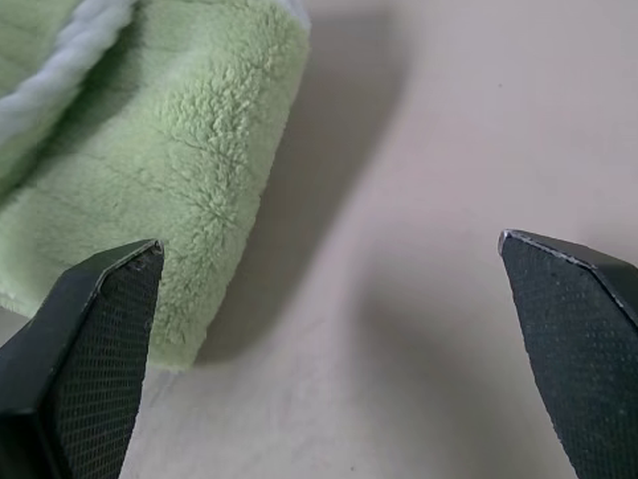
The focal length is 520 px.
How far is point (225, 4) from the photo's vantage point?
125 mm

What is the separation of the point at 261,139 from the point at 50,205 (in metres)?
0.052

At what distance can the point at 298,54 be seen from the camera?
129 mm

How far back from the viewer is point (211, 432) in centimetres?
12.4

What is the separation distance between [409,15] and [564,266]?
113 millimetres

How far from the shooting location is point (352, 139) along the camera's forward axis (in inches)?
5.90

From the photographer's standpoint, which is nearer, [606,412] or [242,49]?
[606,412]

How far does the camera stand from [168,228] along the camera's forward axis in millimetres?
115

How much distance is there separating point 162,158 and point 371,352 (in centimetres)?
6.6

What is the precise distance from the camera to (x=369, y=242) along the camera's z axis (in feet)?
0.445

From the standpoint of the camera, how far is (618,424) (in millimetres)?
72

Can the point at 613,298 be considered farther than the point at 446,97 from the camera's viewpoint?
No

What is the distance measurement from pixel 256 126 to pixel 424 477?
8.5 centimetres

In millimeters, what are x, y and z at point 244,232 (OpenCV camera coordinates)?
(-18, -2, 123)

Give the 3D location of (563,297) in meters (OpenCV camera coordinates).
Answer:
(0.038, 0.009, 0.083)

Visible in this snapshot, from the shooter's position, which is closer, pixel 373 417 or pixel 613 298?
pixel 613 298

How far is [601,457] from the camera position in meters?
0.075

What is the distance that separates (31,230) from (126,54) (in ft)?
0.168

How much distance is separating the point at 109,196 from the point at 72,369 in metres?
0.065

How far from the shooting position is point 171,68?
125mm

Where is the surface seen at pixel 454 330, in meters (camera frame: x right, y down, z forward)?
(0.031, 0.021, 0.122)
